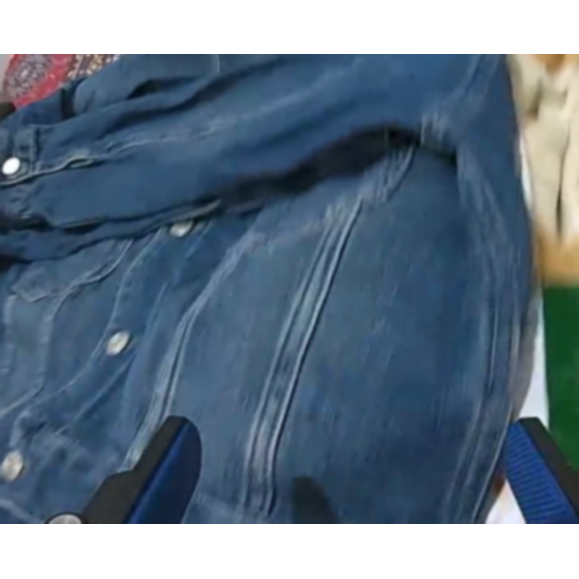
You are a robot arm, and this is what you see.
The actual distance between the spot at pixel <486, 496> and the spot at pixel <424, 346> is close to 4.9 centimetres.
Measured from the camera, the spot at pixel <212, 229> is 32.0 centimetres away.
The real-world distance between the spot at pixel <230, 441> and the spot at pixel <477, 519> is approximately 8.1 centimetres.
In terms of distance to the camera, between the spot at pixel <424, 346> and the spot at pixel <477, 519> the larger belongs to the spot at pixel <424, 346>.
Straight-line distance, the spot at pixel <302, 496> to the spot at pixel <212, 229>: 21.5 centimetres.
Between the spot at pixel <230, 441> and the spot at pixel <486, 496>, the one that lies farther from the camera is the spot at pixel <230, 441>.
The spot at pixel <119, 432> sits 19.5 centimetres from the camera.
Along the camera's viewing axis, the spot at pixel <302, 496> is 13.6 centimetres out.
